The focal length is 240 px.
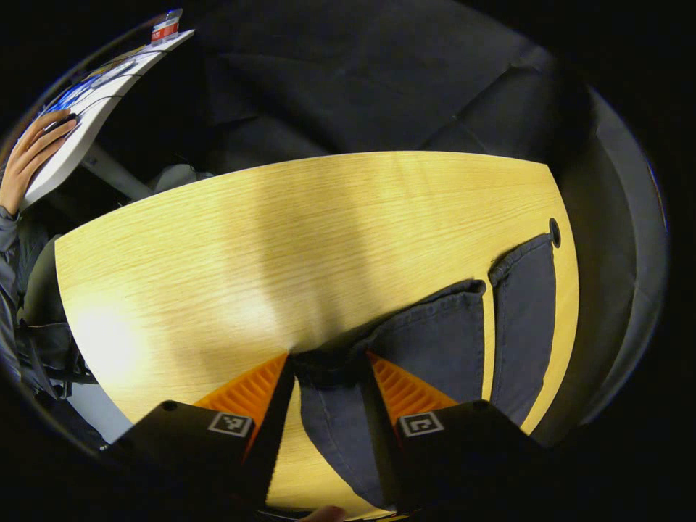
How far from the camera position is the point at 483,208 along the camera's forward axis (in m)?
0.20

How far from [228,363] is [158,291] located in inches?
2.72

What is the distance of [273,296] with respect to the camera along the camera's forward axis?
133mm

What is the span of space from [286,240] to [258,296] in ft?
0.14

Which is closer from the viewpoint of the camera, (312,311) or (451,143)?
(312,311)

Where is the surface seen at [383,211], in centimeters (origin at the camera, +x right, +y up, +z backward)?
(2.5, 4.0, -16.1)

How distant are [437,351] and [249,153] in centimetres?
93.2

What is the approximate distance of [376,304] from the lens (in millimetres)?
156

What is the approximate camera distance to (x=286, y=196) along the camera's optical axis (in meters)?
0.14

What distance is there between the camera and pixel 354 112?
0.52 m

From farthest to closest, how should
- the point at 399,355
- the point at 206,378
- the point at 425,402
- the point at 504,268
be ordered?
the point at 504,268 → the point at 399,355 → the point at 206,378 → the point at 425,402

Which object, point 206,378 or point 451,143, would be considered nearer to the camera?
point 206,378

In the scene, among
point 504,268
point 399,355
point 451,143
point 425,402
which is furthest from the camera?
point 451,143

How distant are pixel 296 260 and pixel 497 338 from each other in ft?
0.74

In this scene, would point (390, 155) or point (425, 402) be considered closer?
point (425, 402)

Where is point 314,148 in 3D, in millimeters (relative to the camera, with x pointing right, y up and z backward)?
(-112, 450, -727)

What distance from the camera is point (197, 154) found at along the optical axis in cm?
70.2

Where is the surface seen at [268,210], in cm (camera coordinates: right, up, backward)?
(-4.9, 3.6, -13.5)

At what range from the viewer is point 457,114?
1.449 feet

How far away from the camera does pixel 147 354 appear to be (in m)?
0.10

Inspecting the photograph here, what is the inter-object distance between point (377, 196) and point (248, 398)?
0.16 m

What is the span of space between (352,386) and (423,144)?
2.269ft

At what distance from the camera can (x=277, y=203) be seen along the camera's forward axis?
137mm
